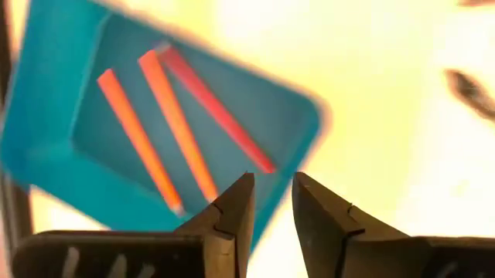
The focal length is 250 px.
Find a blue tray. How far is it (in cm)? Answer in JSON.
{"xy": [46, 147], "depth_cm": 26.5}
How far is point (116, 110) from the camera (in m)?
0.277
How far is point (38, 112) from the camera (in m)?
0.243
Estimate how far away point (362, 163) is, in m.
0.242
